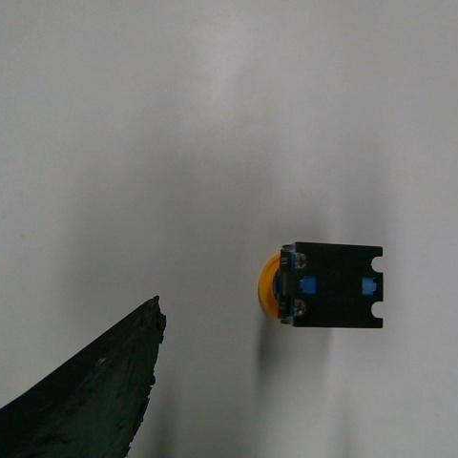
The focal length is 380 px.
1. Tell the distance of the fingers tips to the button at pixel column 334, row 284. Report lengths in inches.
1.3 inches
